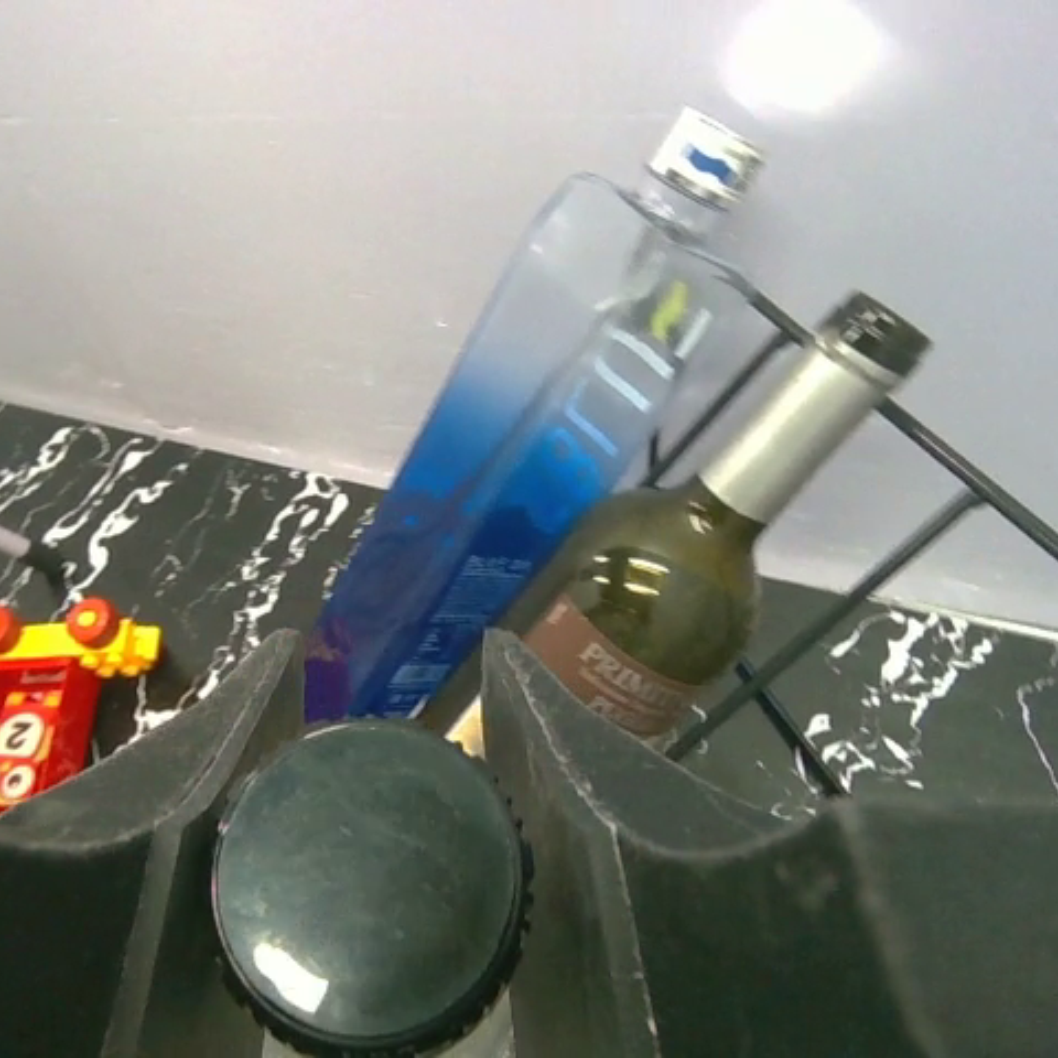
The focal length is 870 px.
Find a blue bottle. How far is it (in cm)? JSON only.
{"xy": [545, 417], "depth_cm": 30.9}
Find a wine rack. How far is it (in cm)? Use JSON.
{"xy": [977, 494], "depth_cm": 23.5}
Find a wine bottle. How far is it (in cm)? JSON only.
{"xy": [638, 611], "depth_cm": 27.5}
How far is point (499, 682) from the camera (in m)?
0.13
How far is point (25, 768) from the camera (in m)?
0.46
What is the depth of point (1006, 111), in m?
0.27
